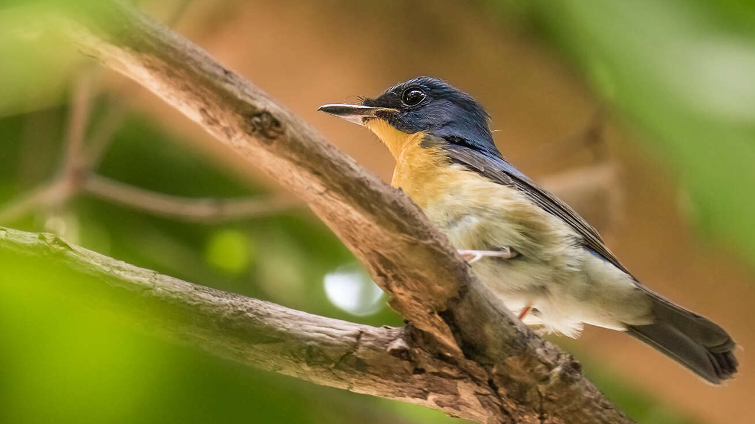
Query: Which one's nearer, the spot at pixel [604, 182] or the bird seen at [525, 230]?
Result: The bird seen at [525, 230]
Query: Tell me the distance from the viewpoint to the spot at pixel [653, 243]. [centimetres]
Result: 41.9 centimeters
Query: Where along the depth axis is the spot at pixel [159, 172], counting from the camera in centimetres?
Result: 49.3 centimeters
